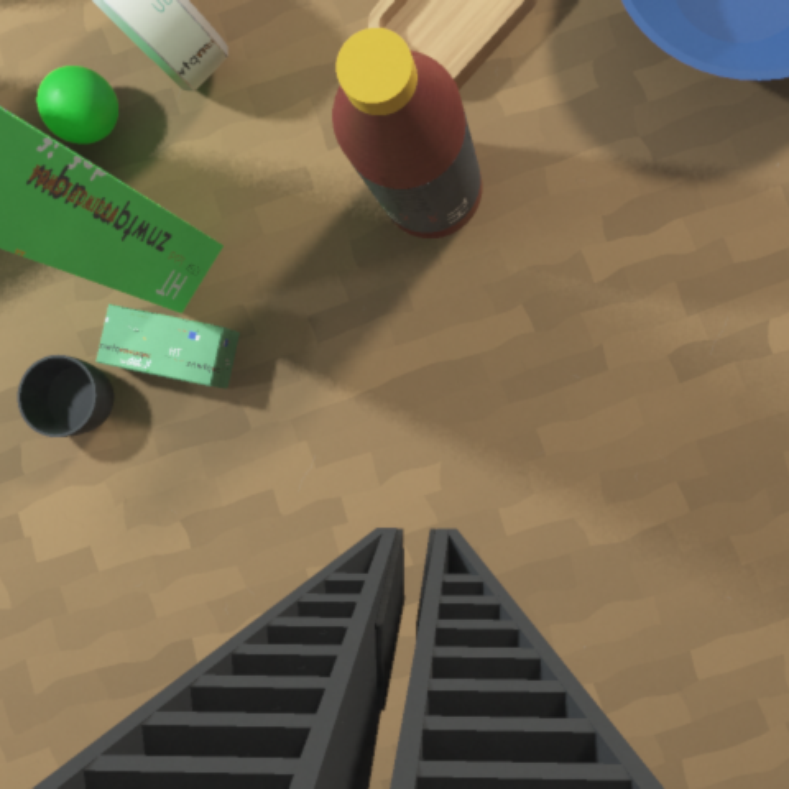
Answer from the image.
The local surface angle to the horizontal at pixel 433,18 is 0 deg.
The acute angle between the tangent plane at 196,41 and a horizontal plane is 70 deg.
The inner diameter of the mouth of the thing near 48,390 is 4cm.
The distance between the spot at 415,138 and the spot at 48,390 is 29cm.
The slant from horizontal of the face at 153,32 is 44 deg.
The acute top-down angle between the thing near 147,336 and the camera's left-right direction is 12 deg.
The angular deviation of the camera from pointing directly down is 11 deg.
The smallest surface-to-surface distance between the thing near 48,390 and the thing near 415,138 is 19cm.
